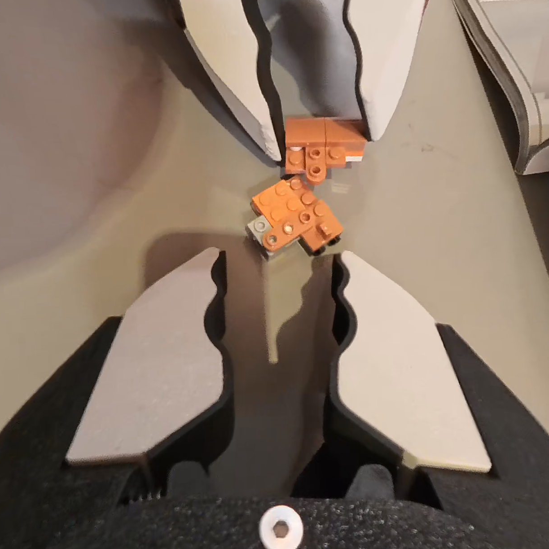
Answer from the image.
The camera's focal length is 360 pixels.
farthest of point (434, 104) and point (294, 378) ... point (434, 104)
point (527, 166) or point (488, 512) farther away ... point (527, 166)
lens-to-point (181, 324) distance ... 9.1 centimetres
